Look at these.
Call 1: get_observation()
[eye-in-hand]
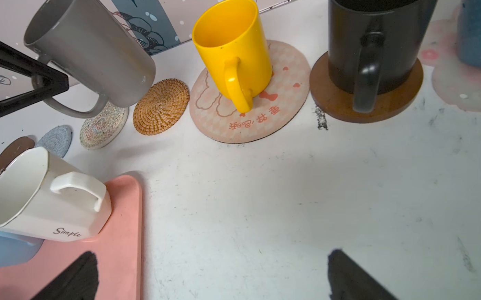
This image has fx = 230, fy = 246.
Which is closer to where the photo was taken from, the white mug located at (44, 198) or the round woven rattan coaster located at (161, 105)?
Pretty sure it's the white mug.

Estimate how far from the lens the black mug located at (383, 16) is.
Maybe 18 centimetres.

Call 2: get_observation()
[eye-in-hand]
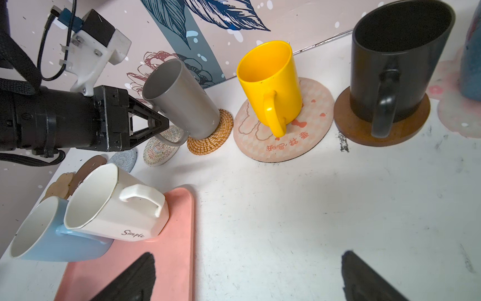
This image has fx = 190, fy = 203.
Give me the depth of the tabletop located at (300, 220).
The depth is 23 centimetres.

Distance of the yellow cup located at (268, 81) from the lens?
Around 24 centimetres.

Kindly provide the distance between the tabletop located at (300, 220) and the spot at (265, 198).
About 5 centimetres apart.

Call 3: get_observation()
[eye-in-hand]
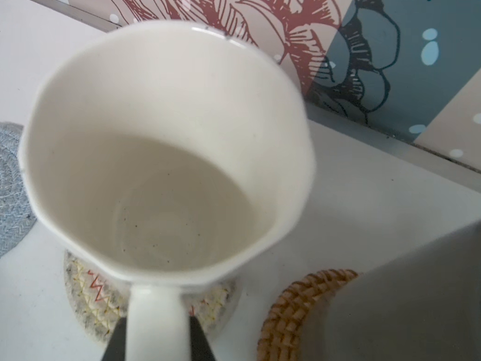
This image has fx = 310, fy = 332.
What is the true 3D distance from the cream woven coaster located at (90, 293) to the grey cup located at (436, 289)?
Close to 15 centimetres.

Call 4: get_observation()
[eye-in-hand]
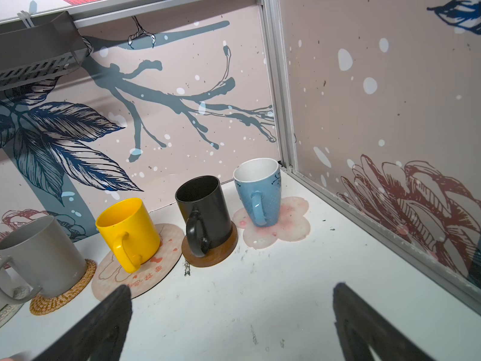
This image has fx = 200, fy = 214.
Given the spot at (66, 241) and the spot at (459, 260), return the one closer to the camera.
That would be the spot at (459, 260).

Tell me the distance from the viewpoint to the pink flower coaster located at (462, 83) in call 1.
I'd estimate 25 centimetres.

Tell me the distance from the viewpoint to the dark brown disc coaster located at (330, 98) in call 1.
The camera is 28 centimetres from the dark brown disc coaster located at (330, 98) in call 1.

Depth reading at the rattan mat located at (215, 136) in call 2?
Looks like 37 centimetres.

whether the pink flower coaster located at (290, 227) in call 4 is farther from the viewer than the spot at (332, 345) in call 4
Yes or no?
Yes

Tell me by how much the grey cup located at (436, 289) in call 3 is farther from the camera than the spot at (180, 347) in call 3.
2 centimetres more distance.

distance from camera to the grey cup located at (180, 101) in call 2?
29 centimetres from the camera.

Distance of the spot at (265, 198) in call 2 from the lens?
About 26 centimetres.

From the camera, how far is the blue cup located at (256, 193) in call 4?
32 centimetres, roughly.

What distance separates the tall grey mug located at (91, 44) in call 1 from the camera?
Somewhere near 20 centimetres.

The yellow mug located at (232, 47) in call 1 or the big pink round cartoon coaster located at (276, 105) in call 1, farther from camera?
The big pink round cartoon coaster, by depth.

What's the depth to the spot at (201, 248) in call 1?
Depth: 25 centimetres.

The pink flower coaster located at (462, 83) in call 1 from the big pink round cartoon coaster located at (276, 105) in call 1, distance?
The distance is about 18 centimetres.

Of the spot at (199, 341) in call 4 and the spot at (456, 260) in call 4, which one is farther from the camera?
The spot at (456, 260) in call 4 is farther.

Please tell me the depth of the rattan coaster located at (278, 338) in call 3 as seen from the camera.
Somewhere near 18 centimetres.

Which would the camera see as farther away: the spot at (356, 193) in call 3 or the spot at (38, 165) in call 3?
The spot at (356, 193) in call 3, it's more distant.

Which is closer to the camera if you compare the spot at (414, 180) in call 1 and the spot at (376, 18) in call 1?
The closer one is the spot at (376, 18) in call 1.

